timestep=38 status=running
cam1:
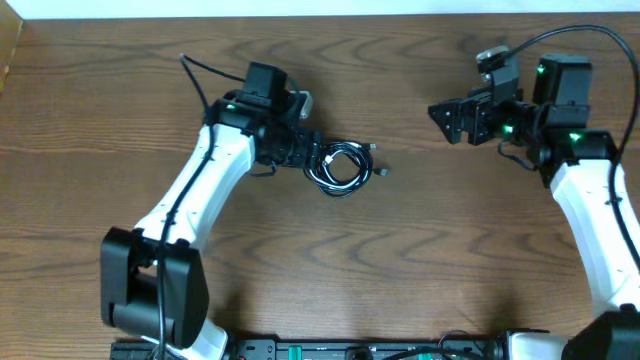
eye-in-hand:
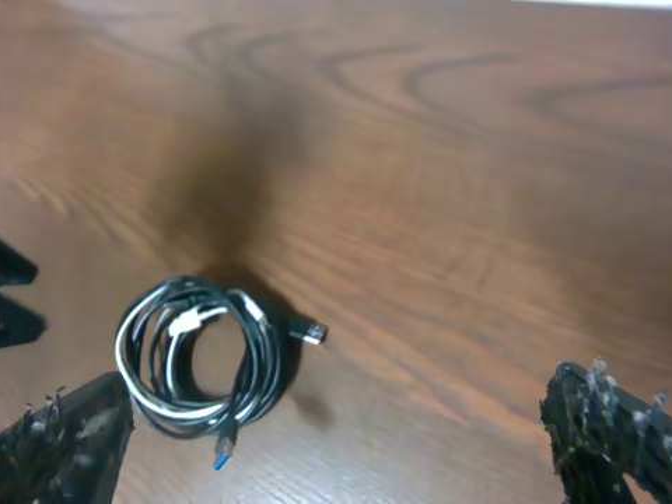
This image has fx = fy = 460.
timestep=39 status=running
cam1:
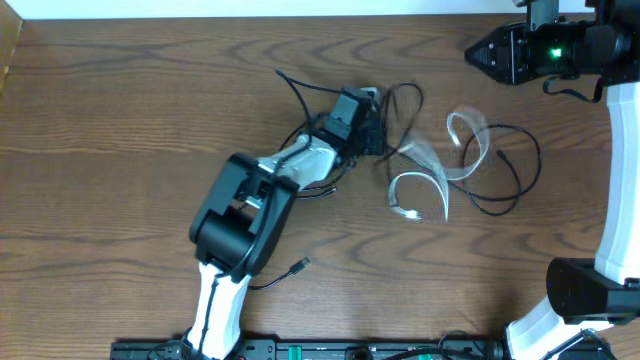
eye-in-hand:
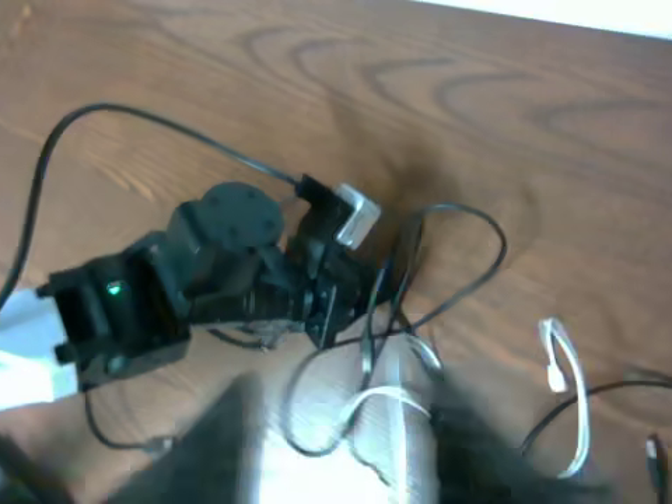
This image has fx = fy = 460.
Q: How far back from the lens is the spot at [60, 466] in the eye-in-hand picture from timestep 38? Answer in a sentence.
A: From where the picture was taken, the spot at [60, 466] in the eye-in-hand picture from timestep 38 is about 7.8 centimeters away.
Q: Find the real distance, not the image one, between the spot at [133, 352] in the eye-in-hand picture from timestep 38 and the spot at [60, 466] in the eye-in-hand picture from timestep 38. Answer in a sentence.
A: The estimated distance from the spot at [60, 466] in the eye-in-hand picture from timestep 38 to the spot at [133, 352] in the eye-in-hand picture from timestep 38 is 29.8 centimeters.
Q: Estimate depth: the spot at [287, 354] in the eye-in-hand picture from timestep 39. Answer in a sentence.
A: The distance from the camera to the spot at [287, 354] in the eye-in-hand picture from timestep 39 comes out to 49.1 centimeters.
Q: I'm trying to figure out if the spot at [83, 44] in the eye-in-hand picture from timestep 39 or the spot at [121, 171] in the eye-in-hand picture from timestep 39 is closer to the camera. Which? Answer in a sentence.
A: Of the spot at [83, 44] in the eye-in-hand picture from timestep 39 and the spot at [121, 171] in the eye-in-hand picture from timestep 39, the one in front from the camera's view is the spot at [121, 171] in the eye-in-hand picture from timestep 39.
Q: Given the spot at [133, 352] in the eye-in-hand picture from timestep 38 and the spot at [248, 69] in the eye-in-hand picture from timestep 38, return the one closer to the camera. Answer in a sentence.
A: Of the spot at [133, 352] in the eye-in-hand picture from timestep 38 and the spot at [248, 69] in the eye-in-hand picture from timestep 38, the lower depth value goes to the spot at [133, 352] in the eye-in-hand picture from timestep 38.
